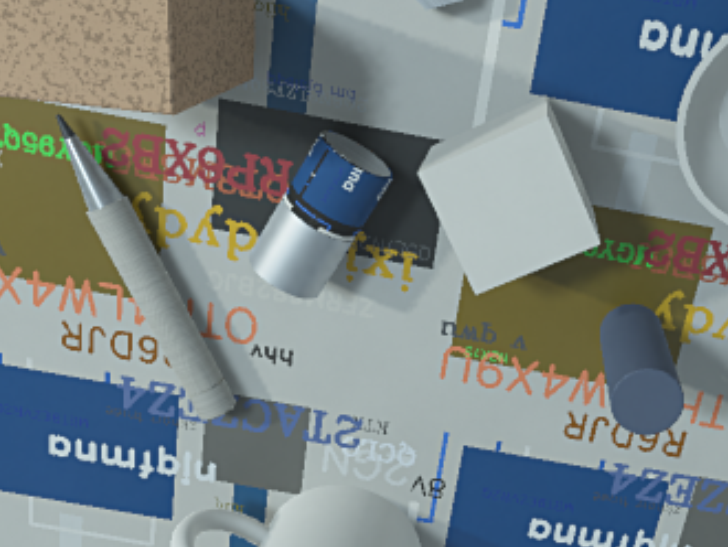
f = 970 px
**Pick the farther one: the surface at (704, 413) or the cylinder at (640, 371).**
The surface at (704, 413) sits farther back.

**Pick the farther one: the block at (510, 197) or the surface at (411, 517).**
The surface at (411, 517) sits farther back.

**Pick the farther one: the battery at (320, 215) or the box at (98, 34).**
The battery sits farther back.

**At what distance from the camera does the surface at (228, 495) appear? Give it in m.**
Around 0.48 meters.

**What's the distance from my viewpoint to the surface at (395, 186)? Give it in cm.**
It's about 42 centimeters away.

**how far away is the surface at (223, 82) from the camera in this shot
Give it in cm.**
37 centimeters from the camera.

